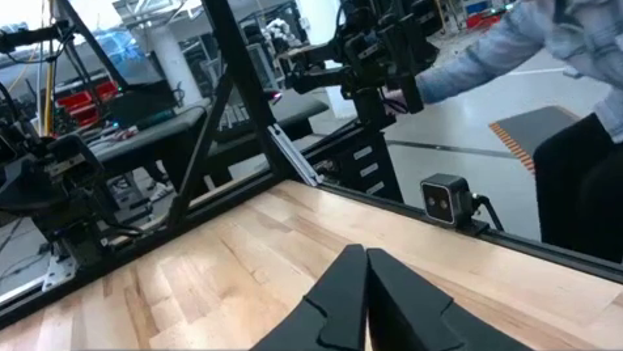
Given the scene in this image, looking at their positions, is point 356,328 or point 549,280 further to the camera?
point 549,280

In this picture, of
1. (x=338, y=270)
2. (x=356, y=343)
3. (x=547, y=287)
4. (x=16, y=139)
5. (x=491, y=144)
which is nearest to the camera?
(x=356, y=343)

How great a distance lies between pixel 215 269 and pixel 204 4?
0.45 metres

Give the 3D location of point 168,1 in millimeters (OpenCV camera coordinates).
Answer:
(-1610, -1950, 4871)

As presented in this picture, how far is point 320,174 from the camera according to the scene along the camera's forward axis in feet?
2.95

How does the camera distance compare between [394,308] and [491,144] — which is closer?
[394,308]

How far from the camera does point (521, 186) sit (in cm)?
214.4

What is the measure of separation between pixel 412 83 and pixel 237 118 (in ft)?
1.37

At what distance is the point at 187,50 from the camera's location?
16.862ft

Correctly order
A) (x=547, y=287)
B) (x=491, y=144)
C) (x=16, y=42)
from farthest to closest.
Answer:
(x=491, y=144) > (x=16, y=42) > (x=547, y=287)

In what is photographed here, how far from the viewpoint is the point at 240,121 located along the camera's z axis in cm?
101.5

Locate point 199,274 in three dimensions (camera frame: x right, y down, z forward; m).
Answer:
(-0.156, 0.138, 0.593)

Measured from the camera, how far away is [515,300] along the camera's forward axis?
32.9cm

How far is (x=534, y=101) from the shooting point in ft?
10.36

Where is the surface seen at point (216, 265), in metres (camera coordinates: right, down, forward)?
(-0.134, 0.127, 0.599)

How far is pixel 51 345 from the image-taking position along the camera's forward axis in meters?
0.56

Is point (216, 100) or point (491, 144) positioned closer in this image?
point (216, 100)

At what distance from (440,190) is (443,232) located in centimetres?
5.0

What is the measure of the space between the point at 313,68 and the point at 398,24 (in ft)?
1.21

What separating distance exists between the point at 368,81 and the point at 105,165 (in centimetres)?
67.1

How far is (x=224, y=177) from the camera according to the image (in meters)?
1.01

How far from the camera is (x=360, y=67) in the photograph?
80.9cm

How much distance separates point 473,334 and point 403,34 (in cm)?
75.6
